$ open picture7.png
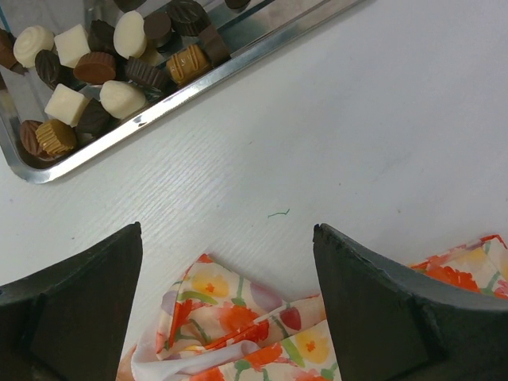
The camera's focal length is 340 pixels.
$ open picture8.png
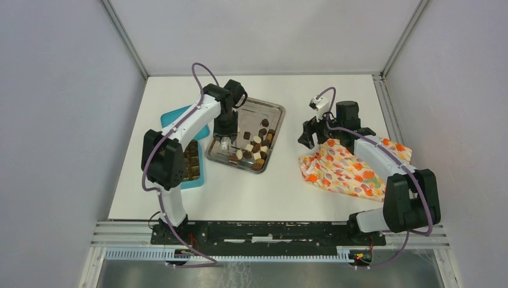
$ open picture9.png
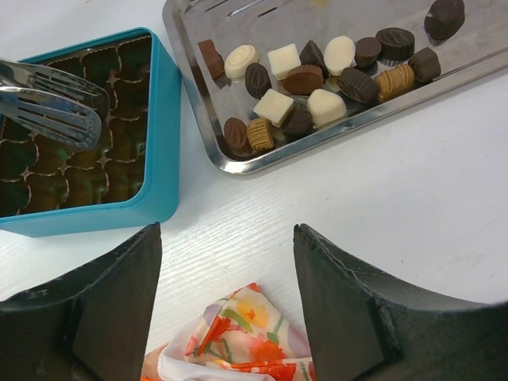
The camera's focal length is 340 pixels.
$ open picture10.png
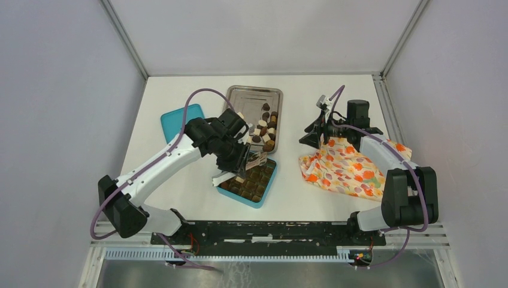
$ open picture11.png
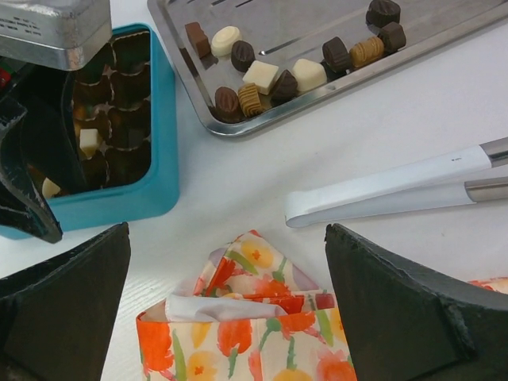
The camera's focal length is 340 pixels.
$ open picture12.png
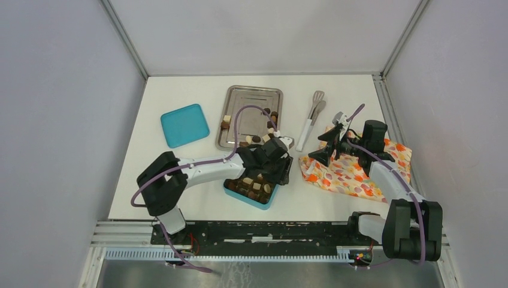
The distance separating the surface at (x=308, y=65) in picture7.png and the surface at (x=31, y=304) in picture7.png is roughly 25 cm.
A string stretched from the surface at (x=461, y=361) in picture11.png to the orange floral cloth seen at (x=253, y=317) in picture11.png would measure 17 cm.
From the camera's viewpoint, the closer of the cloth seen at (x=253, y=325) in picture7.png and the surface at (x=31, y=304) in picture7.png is the surface at (x=31, y=304) in picture7.png.
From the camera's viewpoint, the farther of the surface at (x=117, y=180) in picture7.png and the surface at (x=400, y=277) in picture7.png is the surface at (x=117, y=180) in picture7.png.
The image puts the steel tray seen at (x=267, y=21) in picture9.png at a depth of 37 cm.
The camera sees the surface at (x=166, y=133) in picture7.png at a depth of 27 cm.
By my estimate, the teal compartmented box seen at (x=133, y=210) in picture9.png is 27 cm from the camera.
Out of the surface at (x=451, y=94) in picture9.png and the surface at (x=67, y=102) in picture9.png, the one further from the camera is the surface at (x=451, y=94) in picture9.png.
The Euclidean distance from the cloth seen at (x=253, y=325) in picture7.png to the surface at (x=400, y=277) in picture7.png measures 16 cm.
